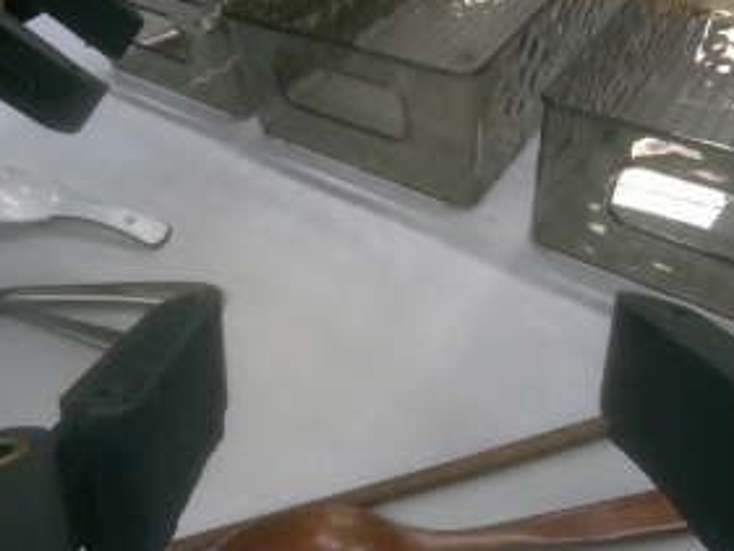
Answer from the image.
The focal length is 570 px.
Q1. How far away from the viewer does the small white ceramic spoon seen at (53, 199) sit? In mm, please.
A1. About 325 mm.

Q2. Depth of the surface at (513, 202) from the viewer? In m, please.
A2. Roughly 0.290 m.

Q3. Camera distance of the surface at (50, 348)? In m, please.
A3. 0.264 m or so.

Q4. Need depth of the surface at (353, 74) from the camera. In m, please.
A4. Roughly 0.266 m.

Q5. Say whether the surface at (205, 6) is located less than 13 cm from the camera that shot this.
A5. no

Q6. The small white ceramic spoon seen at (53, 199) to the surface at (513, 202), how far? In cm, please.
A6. ~25.7 cm

